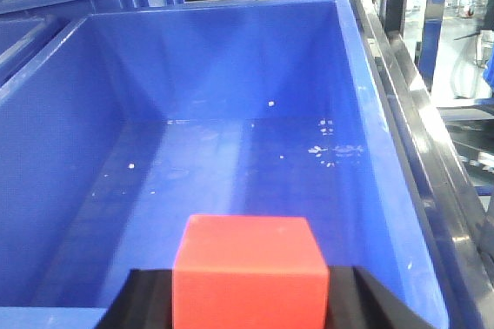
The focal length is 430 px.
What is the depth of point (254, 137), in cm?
61.7
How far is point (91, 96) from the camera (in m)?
0.57
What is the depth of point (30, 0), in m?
0.59
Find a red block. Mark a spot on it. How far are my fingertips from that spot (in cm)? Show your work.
Where the fingertips would meet: at (247, 287), depth: about 12.0 cm
Red block: at (250, 298), depth: about 9.3 cm
Forward = object depth - fingertip depth = 9.3 - 12.0 = -2.7 cm
Right of the fingertips: about 0.1 cm
Down from the fingertips: about -0.4 cm
Straight-line distance = sqrt(forward^2 + right^2 + down^2) = sqrt((-2.7)^2 + 0.1^2 + (-0.4)^2) = 2.7 cm
